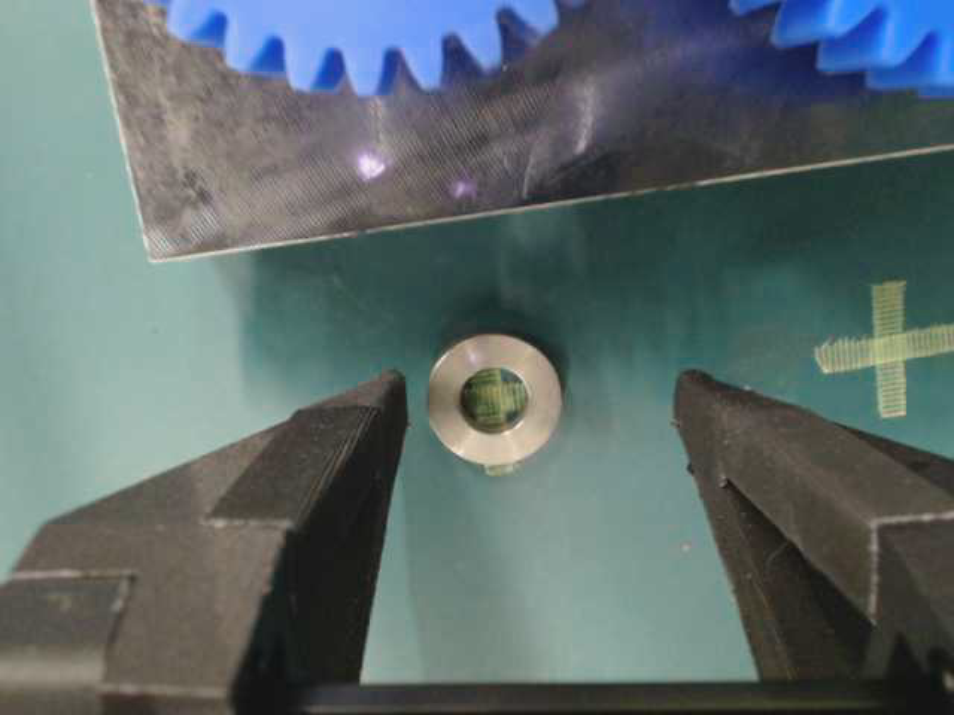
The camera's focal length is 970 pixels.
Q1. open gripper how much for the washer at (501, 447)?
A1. 2.3 cm

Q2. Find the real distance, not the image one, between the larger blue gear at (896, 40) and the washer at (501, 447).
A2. 9.4 cm

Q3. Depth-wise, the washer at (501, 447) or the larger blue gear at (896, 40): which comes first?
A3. The larger blue gear

